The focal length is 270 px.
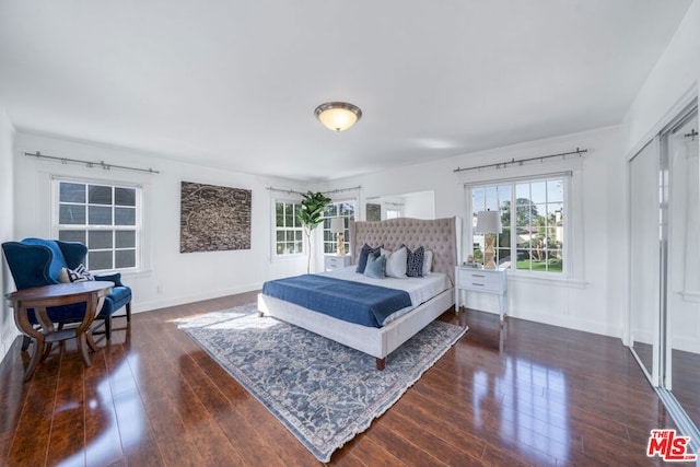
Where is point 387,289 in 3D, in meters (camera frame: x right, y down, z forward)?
(0.44, 0.65, 3.15)

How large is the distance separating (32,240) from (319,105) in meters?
3.55

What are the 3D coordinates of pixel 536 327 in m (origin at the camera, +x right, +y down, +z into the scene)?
(2.42, 1.22, 3.48)

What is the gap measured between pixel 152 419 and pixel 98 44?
255 cm

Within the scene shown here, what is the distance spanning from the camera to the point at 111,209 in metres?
4.05

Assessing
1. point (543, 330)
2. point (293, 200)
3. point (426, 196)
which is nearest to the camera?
point (543, 330)

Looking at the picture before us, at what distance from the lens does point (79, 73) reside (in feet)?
6.88

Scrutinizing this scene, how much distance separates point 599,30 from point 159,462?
12.1ft

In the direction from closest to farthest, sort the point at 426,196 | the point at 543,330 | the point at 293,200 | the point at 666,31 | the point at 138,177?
1. the point at 666,31
2. the point at 543,330
3. the point at 138,177
4. the point at 293,200
5. the point at 426,196

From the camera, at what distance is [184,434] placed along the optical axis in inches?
67.3

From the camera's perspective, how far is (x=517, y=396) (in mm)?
2080

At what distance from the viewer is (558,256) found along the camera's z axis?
11.8ft

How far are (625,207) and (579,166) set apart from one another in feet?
2.27

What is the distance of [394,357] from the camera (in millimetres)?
2715

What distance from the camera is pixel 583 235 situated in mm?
3410

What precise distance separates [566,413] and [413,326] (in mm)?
1372

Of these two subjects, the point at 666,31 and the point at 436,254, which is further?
the point at 436,254

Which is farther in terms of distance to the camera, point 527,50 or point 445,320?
point 445,320

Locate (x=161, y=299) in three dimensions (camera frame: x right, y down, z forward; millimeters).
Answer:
(-3109, 1081, 4418)

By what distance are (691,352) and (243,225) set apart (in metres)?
5.88

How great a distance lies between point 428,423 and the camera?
1.80 meters

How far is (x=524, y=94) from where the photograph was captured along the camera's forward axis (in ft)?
8.05

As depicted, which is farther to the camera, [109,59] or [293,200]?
[293,200]
